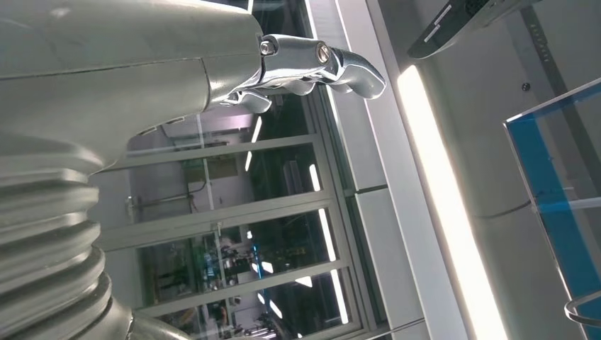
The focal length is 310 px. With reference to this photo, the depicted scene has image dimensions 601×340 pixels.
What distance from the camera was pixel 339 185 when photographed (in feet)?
9.025

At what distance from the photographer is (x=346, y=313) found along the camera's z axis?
8.245ft

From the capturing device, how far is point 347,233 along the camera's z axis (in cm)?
265.5

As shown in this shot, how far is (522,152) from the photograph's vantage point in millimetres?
1293

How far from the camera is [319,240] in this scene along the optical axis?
268.2 cm

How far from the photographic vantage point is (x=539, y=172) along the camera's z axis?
1.280 meters
